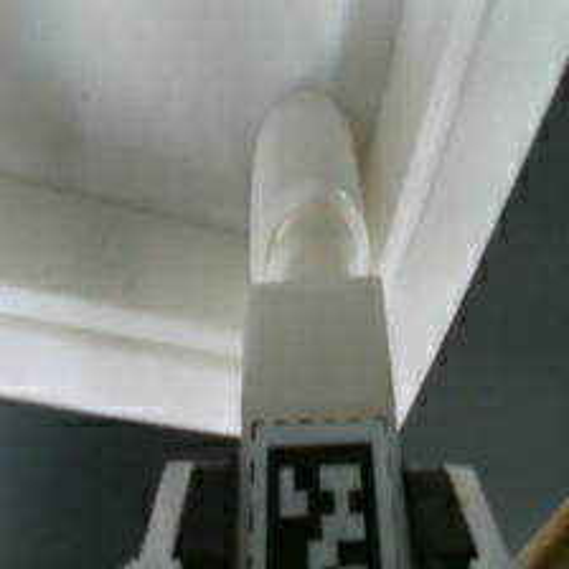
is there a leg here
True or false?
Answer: True.
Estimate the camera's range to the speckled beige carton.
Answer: No speckled beige carton in this image.
